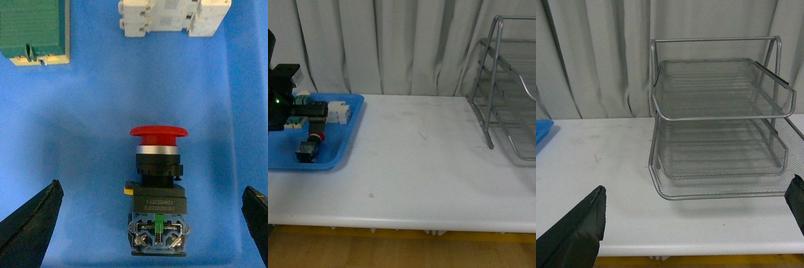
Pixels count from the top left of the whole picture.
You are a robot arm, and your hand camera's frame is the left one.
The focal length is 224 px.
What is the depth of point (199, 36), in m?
0.18
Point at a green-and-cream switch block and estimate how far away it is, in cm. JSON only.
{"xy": [33, 31], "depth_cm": 15.2}
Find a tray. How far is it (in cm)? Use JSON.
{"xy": [89, 139], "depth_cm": 17.0}
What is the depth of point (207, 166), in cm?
16.6
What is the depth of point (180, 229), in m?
0.13
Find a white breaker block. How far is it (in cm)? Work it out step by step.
Location: (173, 17)
Endpoints: (120, 18), (223, 18)
Size in the image = 223 − 120 = 103 px
Physical size ≈ 7.3 cm
Depth = focal length × physical size ÷ size in the image = 224 × 7.3 ÷ 103 = 15.9 cm
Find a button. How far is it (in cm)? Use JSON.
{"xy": [157, 196], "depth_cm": 12.8}
